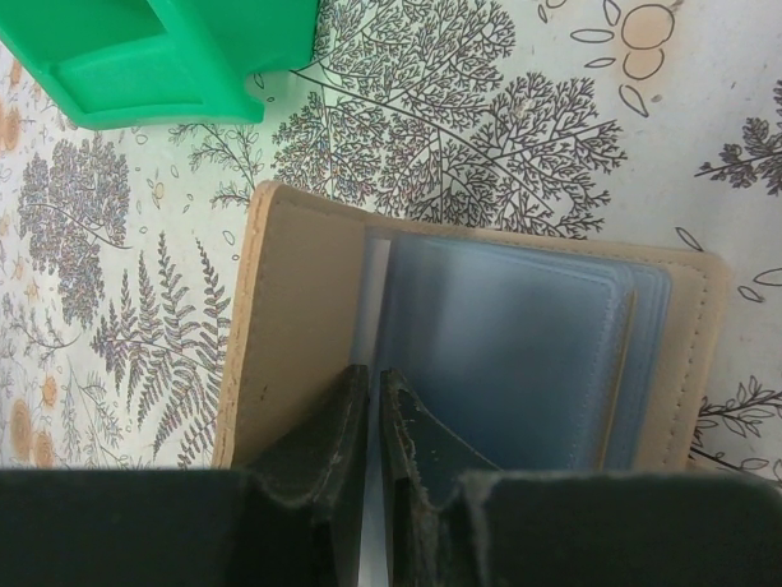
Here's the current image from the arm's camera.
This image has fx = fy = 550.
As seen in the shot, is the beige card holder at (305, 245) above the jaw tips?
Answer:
Yes.
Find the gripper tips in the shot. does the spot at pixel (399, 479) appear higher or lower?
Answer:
In the shot, the spot at pixel (399, 479) appears lower than the gripper tips.
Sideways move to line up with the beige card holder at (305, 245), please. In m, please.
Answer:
About 0.012 m to the left, I think.
